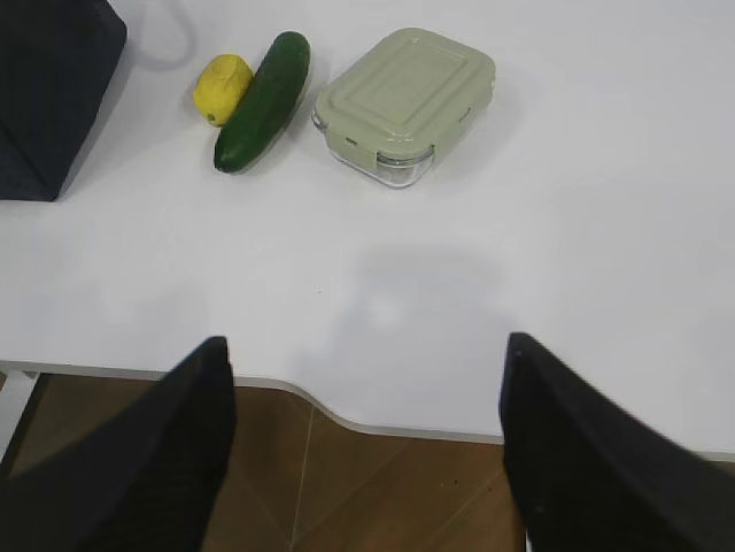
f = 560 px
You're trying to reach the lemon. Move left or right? Left.
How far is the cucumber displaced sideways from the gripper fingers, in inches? Left: 2.9 inches.
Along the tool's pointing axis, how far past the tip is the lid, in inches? 12.9 inches.
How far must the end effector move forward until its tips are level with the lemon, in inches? 15.3 inches.
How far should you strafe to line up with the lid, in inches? Right: 1.4 inches.
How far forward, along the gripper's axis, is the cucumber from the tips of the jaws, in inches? 14.4 inches.
